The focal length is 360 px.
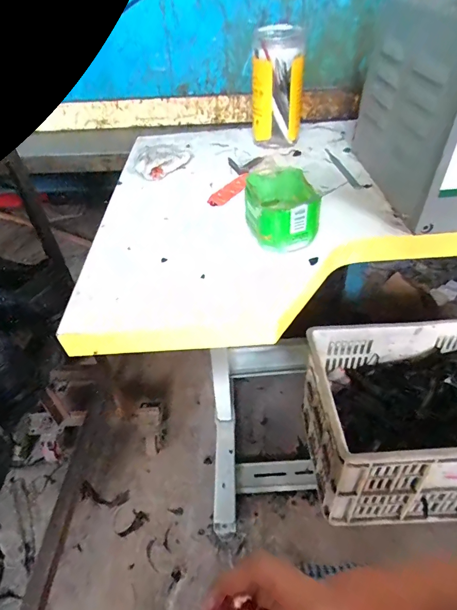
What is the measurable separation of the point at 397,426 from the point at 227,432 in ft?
1.458

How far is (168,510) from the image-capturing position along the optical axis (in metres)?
0.928

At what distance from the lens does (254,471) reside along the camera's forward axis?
96.4 cm

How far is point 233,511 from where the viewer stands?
87.3cm

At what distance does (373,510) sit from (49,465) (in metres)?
0.869

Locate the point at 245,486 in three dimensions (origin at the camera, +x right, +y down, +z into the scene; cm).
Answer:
(4.5, 47.5, 94.0)

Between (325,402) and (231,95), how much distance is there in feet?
2.465

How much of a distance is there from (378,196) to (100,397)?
0.855 metres

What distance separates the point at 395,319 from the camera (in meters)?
1.595

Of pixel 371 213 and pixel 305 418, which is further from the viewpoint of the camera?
pixel 305 418

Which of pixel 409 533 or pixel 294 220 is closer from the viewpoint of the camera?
pixel 294 220

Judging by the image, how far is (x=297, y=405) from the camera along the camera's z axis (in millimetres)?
1083

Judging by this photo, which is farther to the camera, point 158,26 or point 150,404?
point 150,404

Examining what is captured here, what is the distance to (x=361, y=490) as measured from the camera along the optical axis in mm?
741

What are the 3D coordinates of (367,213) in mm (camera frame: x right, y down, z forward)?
(187, -123, 483)

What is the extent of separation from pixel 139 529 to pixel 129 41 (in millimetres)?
1150

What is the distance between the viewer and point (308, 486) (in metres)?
0.937

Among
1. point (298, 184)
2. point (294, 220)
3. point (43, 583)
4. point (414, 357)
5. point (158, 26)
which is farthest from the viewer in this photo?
point (414, 357)

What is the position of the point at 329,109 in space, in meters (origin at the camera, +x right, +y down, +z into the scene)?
(0.251, -0.483, 0.888)

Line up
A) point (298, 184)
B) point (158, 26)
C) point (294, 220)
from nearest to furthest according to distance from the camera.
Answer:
1. point (294, 220)
2. point (298, 184)
3. point (158, 26)

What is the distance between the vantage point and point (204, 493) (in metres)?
0.940

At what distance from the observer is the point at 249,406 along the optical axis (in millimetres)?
1090

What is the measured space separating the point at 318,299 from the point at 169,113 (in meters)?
1.014
